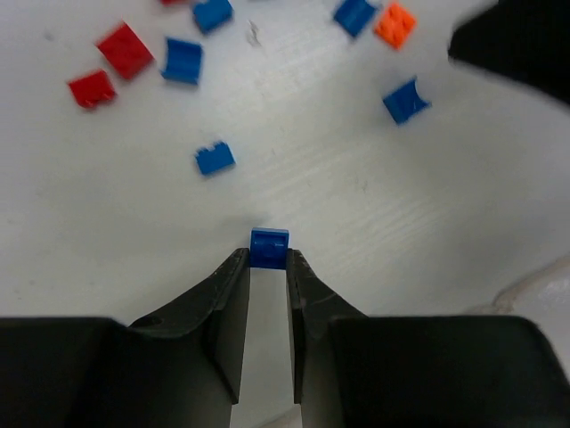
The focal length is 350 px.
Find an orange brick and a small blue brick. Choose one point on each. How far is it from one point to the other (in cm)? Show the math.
Orange brick: pixel (396, 22), depth ≈ 16.5 cm
Small blue brick: pixel (270, 242), depth ≈ 14.6 cm
Offset across the image ≈ 12.0 cm
Depth offset = 16.5 - 14.6 = 1.9 cm
Total distance = √(offset across the image² + depth offset²) = √(12.0² + 1.9²) = 12.1 cm
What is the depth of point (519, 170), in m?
0.185
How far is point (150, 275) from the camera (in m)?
0.163
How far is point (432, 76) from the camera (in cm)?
17.3
